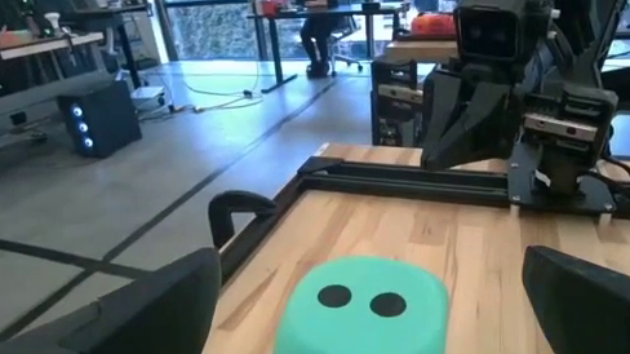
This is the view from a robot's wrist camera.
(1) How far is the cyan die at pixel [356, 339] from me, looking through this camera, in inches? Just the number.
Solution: 7.2
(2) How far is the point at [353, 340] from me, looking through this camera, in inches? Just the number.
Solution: 7.2
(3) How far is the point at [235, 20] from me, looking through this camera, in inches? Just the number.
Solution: 202.0
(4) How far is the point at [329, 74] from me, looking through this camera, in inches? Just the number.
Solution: 202.0
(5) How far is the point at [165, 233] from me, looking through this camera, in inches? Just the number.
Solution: 90.4
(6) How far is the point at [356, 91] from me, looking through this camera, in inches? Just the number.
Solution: 176.8
